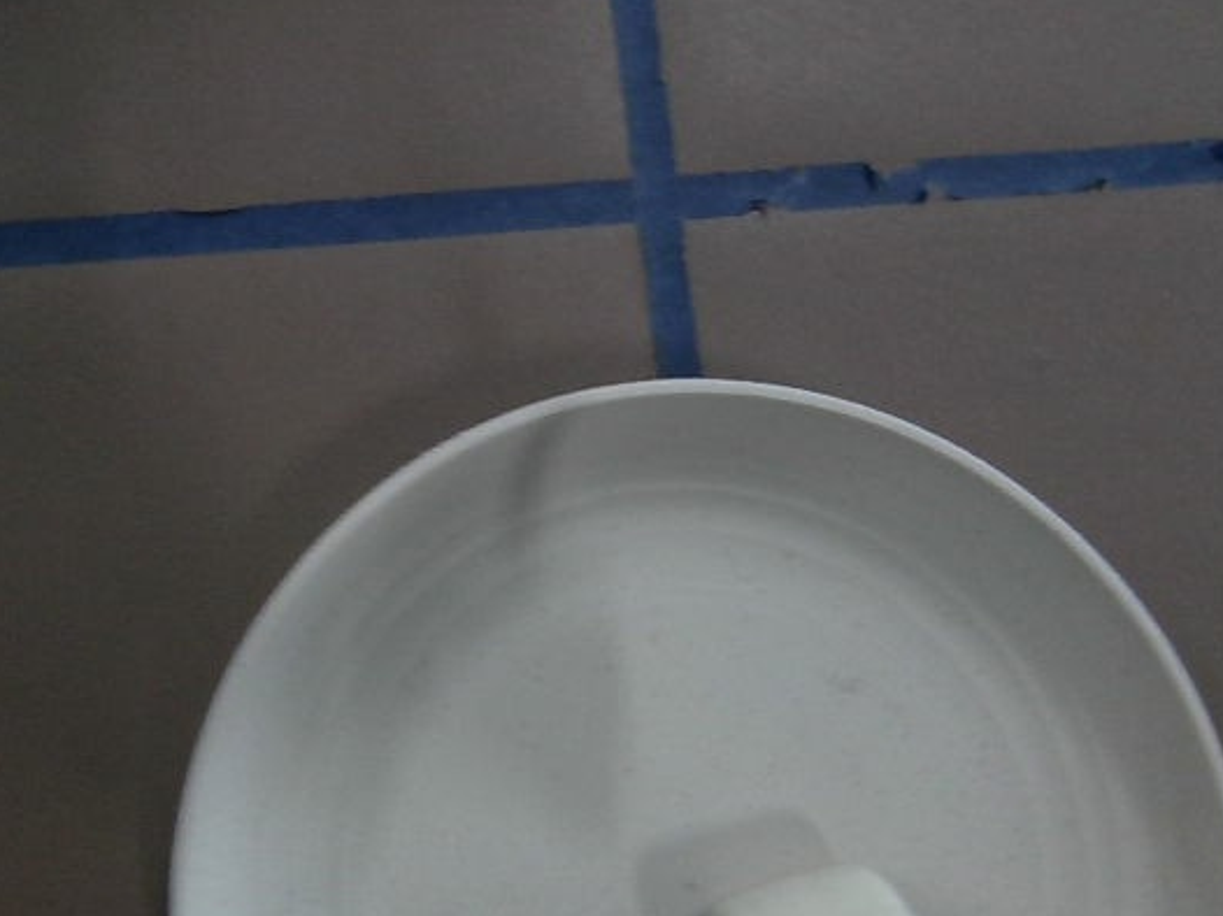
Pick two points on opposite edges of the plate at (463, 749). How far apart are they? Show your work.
Physical size ≈ 18.9 cm
Edges: (210, 714), (1205, 714)
Apparent size = 1205 − 210 = 995 px
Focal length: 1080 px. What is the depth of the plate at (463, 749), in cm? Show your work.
Depth = focal length × physical size / apparent size = 1080 × 18.9 / 995 = 20.5 cm
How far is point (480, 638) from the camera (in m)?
0.23
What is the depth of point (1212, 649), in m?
0.23
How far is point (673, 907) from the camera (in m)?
0.22
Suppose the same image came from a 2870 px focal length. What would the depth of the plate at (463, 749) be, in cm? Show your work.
Depth = focal length × physical size / apparent size = 2870 × 18.9 / 995 = 54.5 cm
